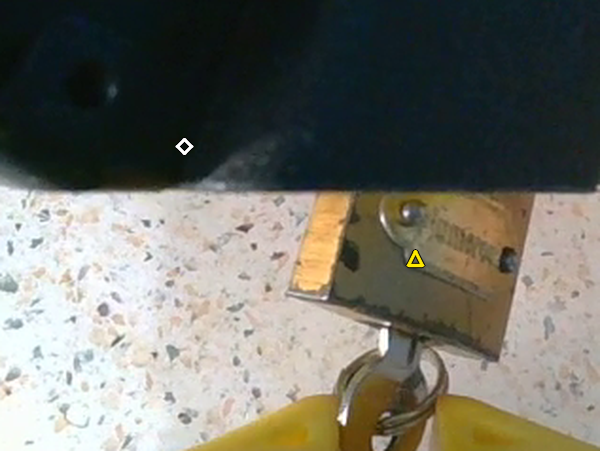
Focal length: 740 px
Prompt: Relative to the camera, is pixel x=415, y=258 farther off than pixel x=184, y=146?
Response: Yes

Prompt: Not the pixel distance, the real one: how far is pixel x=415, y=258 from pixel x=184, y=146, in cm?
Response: Around 4.1 centimetres

